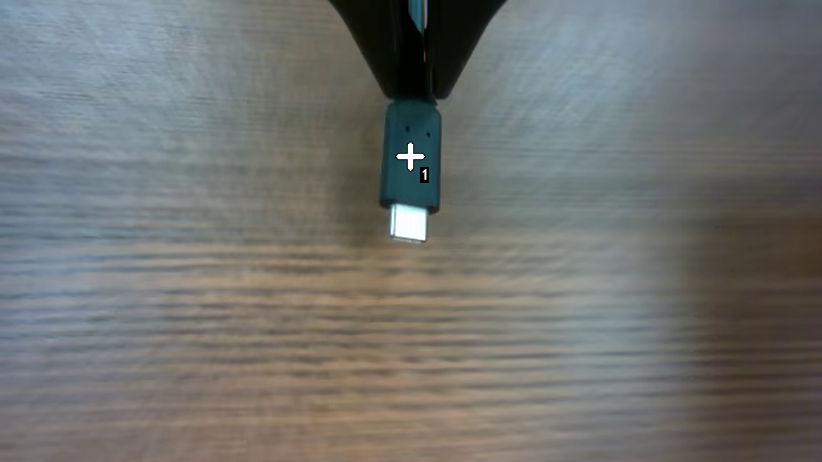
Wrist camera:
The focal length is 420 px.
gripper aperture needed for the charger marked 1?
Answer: Approximately 13 mm.
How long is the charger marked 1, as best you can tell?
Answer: Approximately 32 mm.
